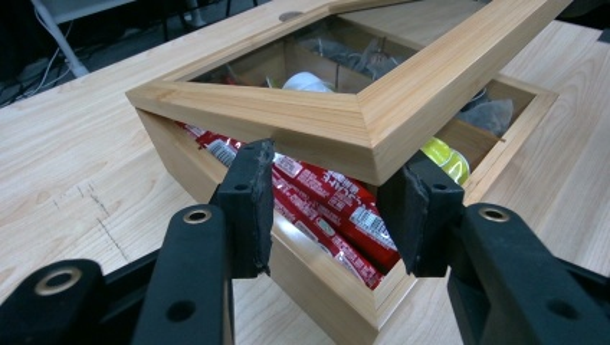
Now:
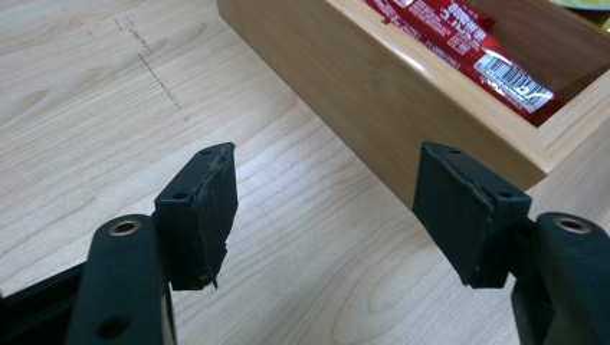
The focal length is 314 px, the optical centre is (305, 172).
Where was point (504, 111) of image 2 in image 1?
[352, 280]
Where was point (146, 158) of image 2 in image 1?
hidden
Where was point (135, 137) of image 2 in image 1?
hidden
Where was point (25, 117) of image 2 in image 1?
out of view
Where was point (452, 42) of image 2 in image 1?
[331, 202]
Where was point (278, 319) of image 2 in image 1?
out of view
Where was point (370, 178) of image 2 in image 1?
[294, 310]
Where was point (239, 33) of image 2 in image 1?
[183, 186]
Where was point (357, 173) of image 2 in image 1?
[283, 306]
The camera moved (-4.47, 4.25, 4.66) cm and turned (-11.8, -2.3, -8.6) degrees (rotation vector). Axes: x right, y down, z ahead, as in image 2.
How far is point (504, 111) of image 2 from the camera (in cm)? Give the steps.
Same point in image 1: (352, 280)
Lens distortion: small
With the camera's turn undone = (352, 280) rotated by (11.8, 2.3, 8.6) degrees = (351, 219)
Shift in x = 351 - 504 = -153 px
Pixels from centre = 351 - 305 = 46 px
Depth = (focal length * move right - pixels from centre * move ahead) / shift = (314 * (-4.47) - 46 * 4.66) / (-153) = (-1403.58 - 214.36) / (-153) = -1617.94 / (-153) = 10.6 cm
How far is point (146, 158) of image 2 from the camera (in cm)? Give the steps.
Same point in image 1: hidden, so can't triangulate
Depth by eye ~ 17.7 cm
